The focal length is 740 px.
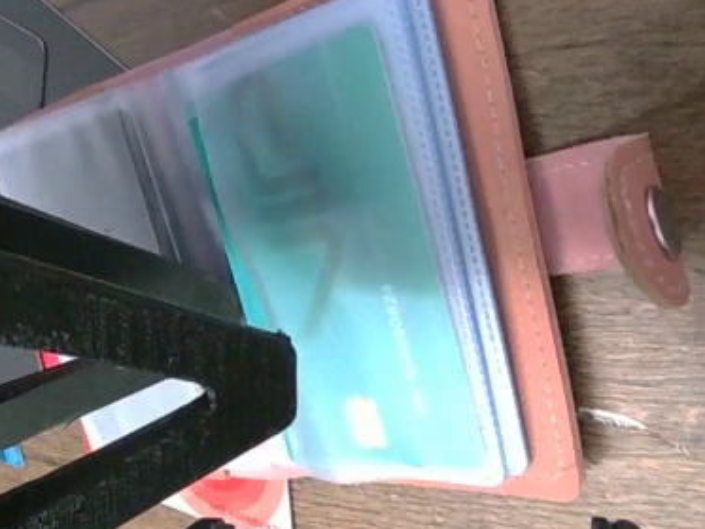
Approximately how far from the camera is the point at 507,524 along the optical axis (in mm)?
155

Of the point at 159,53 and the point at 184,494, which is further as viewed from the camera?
the point at 184,494

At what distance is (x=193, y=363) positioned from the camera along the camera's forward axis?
4.53 inches

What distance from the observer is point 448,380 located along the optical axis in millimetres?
142

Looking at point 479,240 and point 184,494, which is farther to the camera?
point 184,494

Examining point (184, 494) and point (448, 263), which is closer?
point (448, 263)

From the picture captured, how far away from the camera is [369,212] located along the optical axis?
141 millimetres

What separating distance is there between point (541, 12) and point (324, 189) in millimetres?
51

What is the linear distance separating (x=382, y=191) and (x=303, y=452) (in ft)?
0.218

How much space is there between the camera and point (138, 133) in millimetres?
170

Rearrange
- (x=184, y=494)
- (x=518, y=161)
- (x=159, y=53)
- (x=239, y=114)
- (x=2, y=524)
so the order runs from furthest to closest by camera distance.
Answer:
(x=184, y=494) → (x=159, y=53) → (x=239, y=114) → (x=518, y=161) → (x=2, y=524)

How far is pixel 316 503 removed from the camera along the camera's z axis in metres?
0.187

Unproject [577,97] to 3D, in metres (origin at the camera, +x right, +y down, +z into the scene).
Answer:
(0.038, -0.028, 0.124)

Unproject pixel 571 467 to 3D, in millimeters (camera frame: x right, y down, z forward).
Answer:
(41, 38, 135)

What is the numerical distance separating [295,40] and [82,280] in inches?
2.46

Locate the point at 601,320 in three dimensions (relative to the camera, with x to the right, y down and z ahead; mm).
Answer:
(45, 10, 131)

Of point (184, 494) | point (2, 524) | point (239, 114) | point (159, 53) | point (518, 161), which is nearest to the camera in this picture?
point (2, 524)

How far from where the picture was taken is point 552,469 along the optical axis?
13.7 centimetres

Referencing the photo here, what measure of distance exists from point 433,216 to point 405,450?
50mm

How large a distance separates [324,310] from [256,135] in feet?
0.126

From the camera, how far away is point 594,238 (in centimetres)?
12.4

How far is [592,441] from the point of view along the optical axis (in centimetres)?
13.8

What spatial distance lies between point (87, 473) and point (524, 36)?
10.0 cm
